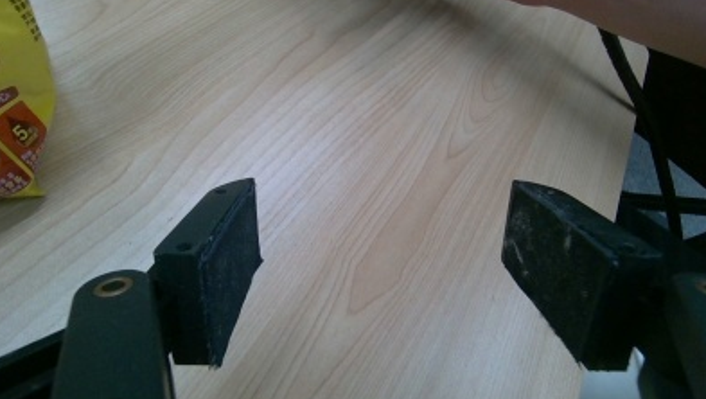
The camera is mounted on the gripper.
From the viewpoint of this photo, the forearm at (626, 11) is 0.283 m away.
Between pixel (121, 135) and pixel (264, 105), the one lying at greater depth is pixel (264, 105).
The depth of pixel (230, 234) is 0.084 m.
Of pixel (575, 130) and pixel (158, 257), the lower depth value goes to pixel (158, 257).
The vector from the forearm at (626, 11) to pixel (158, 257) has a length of 0.347 m.
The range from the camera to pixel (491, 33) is 0.354 m.
